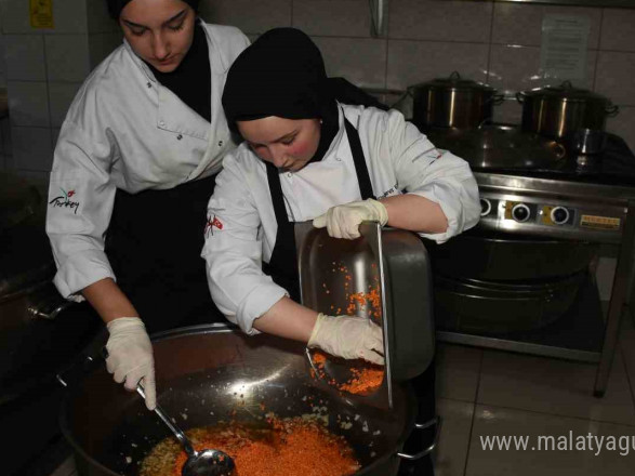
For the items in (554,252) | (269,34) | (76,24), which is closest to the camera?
(269,34)

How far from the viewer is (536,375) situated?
2592 mm

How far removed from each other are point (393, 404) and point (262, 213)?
450 millimetres

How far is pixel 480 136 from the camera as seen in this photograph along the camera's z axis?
2456 mm

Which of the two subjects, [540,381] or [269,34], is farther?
[540,381]

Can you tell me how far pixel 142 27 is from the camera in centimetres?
128

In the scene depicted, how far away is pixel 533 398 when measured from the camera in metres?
2.45

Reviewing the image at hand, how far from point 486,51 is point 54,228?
6.46 feet

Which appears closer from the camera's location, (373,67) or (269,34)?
(269,34)

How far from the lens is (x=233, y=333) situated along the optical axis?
131cm

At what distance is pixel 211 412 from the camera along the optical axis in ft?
4.38

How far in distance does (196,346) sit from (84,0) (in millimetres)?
1882

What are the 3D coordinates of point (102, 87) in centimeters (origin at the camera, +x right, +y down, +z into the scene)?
(-43, -30, 143)

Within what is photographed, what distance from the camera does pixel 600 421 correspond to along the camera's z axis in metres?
2.33

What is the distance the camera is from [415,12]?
2.80m

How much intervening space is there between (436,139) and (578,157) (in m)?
0.46

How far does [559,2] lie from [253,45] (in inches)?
70.4

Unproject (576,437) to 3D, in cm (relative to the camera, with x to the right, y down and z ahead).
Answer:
(79, 61, 225)

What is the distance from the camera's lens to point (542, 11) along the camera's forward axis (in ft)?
8.91

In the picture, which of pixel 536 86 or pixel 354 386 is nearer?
pixel 354 386

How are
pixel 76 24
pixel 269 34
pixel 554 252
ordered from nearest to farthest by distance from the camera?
pixel 269 34, pixel 554 252, pixel 76 24

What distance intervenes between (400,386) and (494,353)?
67.4 inches

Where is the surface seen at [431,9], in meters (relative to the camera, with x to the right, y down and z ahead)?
(0.43, -0.88, 2.78)
